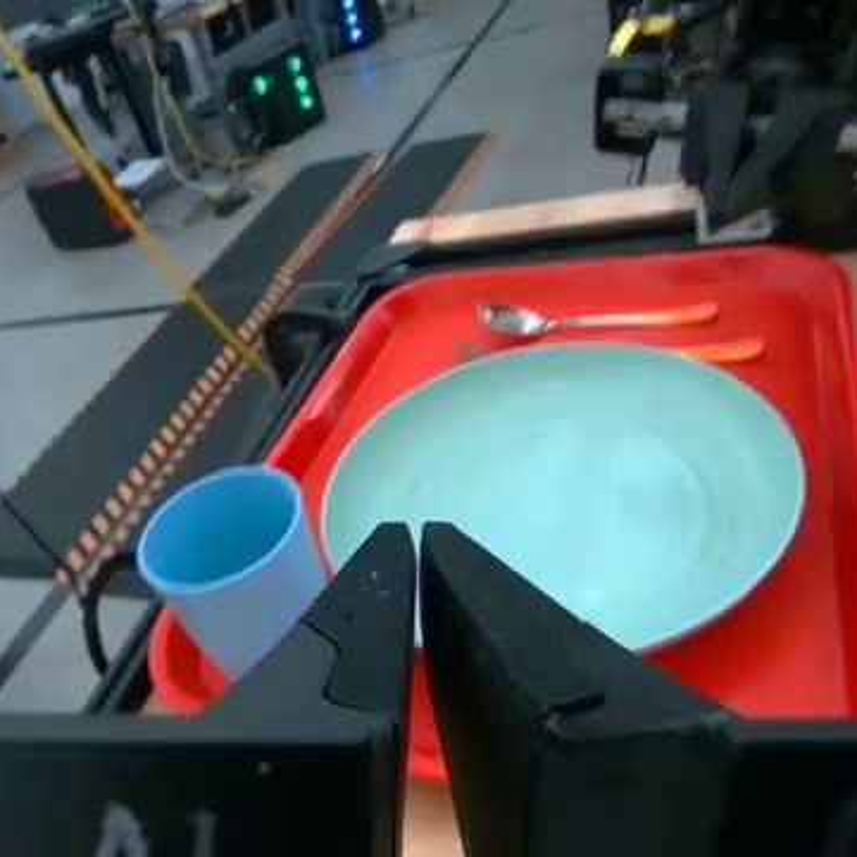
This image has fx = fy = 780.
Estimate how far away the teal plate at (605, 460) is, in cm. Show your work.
Actual span ≈ 24.7 cm
Opposite edges: (369, 422), (789, 540)
Apparent span = √((789 - 369)² + (540 - 422)²) = 436 px
Distance = focal length × actual span / apparent span = 780 × 24.7 / 436 = 44.2 cm
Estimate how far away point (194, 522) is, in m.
0.380
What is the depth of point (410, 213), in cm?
308.9
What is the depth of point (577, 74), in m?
3.850
